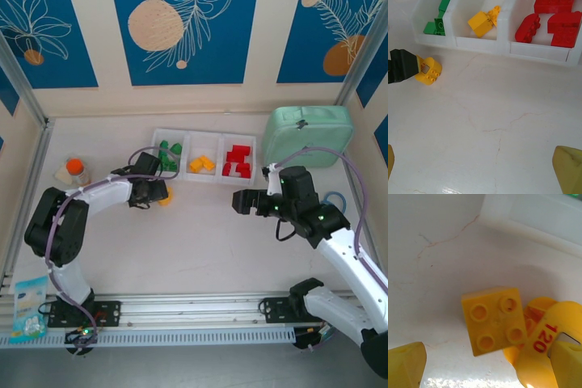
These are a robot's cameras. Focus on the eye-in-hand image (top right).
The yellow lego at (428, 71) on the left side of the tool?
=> yes
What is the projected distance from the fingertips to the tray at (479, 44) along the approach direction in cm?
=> 25.2 cm
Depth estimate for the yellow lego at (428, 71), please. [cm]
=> 36.4 cm
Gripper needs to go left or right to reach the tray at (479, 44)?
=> right
